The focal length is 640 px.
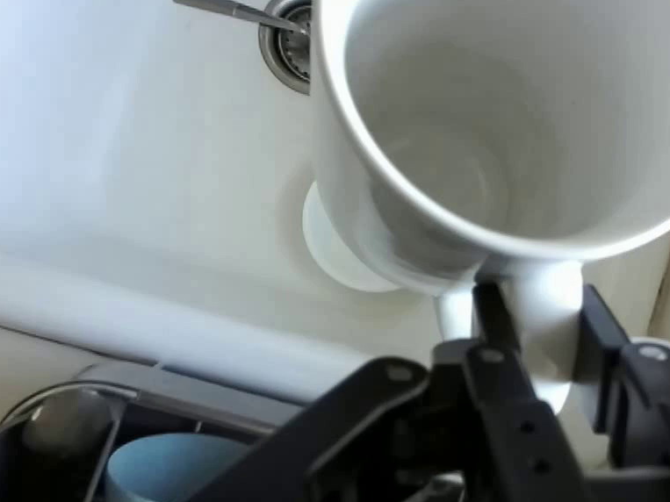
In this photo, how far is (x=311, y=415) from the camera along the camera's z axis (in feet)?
0.358

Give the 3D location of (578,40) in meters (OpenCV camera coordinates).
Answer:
(0.073, -0.063, 0.186)

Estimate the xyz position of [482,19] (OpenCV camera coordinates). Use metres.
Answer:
(0.047, -0.073, 0.199)

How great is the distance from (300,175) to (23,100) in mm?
237

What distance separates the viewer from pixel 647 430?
10.4 centimetres

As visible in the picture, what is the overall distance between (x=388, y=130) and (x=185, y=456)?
0.775 ft

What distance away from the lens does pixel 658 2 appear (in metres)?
0.154

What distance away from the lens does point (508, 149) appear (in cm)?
24.6

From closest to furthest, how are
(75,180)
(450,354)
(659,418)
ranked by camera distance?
(659,418)
(450,354)
(75,180)

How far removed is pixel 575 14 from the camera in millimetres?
180

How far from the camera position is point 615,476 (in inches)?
3.60

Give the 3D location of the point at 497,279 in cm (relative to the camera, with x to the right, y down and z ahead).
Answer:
(4.0, 0.7, 15.6)

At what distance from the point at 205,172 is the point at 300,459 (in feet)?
1.839

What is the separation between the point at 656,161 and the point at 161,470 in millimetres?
307

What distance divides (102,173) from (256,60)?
0.179 m

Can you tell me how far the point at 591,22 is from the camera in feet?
0.583

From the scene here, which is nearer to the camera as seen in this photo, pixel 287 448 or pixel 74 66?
pixel 287 448

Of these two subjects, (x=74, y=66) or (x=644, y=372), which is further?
(x=74, y=66)

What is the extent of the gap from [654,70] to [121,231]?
20.92 inches

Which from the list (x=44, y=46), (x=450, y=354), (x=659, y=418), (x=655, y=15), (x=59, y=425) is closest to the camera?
(x=659, y=418)

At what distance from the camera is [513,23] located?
19.7 cm

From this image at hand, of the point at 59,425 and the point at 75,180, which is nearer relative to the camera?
the point at 59,425

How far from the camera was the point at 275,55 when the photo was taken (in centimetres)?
65.1
